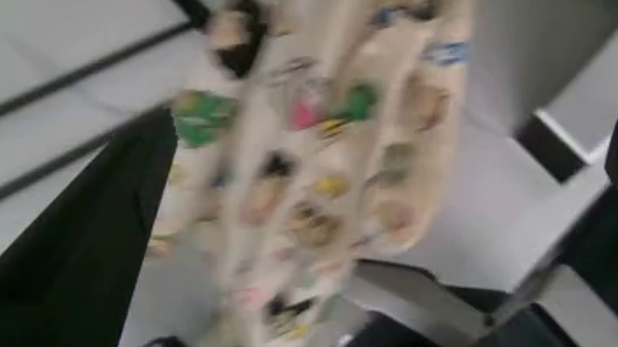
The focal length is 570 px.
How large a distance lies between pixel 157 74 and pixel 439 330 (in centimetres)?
71.3

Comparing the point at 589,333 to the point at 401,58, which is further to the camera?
the point at 589,333

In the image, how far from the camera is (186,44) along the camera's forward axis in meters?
1.148

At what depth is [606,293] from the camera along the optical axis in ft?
1.615

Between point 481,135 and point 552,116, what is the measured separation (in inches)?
5.83

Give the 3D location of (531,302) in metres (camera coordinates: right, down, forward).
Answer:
(0.189, 0.109, 0.475)

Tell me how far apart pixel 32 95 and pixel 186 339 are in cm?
51.1

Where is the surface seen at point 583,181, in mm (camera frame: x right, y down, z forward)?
(588, 17, 1177)

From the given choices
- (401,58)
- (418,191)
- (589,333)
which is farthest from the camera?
(589,333)

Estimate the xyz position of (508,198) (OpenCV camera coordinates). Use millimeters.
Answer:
(402, 51, 1123)

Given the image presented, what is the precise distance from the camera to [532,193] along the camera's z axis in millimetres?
1142

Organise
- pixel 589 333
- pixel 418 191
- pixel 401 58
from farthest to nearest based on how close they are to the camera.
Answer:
pixel 589 333 → pixel 418 191 → pixel 401 58

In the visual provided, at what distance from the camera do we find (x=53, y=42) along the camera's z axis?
1094 mm

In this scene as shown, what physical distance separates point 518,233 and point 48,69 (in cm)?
93.9

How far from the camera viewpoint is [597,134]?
1.053 metres

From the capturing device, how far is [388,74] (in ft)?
0.798

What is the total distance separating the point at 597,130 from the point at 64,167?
964 mm

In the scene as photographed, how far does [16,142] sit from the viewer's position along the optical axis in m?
0.983

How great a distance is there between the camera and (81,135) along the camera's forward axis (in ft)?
3.326

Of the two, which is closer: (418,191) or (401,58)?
(401,58)

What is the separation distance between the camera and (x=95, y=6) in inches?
45.47

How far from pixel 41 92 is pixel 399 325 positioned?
74.8cm
